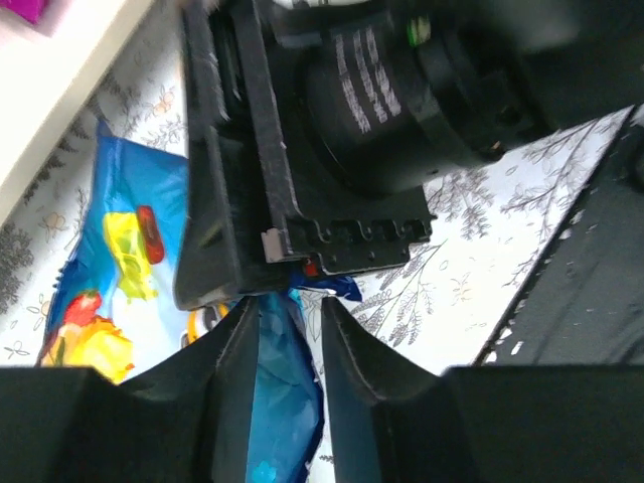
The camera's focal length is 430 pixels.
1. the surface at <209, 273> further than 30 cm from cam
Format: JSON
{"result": false}
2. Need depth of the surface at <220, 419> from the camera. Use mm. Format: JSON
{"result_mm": 66}
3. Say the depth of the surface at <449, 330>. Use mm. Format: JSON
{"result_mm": 221}
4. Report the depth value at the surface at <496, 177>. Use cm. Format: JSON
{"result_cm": 23.3}
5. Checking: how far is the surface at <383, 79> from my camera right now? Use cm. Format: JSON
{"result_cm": 11.1}
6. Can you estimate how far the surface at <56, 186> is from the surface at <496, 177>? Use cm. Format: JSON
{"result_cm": 28.2}
